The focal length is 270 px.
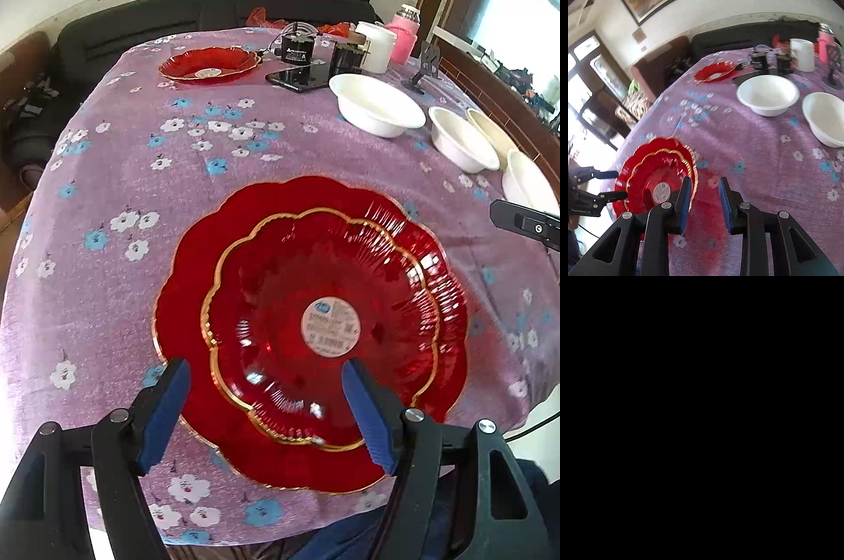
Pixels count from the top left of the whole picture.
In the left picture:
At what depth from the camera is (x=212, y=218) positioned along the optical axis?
6.50 inches

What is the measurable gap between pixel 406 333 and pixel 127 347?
8.05 inches

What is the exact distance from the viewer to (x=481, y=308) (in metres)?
0.210

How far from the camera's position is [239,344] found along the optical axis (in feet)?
0.540

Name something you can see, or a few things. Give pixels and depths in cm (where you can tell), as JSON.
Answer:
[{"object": "phone", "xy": [298, 78], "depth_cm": 33.2}, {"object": "big plate", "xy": [198, 275], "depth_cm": 15.7}, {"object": "pink jar", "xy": [400, 34]}, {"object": "small plate", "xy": [328, 323], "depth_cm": 19.1}, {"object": "white jar", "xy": [375, 45]}, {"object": "white bowl", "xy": [377, 104], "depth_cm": 31.7}]

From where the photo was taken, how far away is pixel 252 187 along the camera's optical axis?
0.580 feet

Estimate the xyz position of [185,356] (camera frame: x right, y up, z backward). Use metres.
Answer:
(-0.051, -0.042, -0.136)

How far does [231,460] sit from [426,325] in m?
0.159

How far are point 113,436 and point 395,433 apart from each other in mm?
82

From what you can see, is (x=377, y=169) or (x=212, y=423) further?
(x=377, y=169)

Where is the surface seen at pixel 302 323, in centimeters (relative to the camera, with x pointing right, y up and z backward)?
(1.6, -3.0, -18.9)

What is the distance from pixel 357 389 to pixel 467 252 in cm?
24.7

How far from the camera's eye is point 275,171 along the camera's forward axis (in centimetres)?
24.6

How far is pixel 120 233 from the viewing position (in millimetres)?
197

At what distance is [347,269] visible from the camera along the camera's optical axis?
0.211 m

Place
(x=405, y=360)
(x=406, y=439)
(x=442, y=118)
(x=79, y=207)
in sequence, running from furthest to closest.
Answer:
(x=442, y=118) → (x=79, y=207) → (x=405, y=360) → (x=406, y=439)

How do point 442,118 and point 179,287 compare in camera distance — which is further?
point 442,118

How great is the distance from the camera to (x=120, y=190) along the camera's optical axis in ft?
0.712
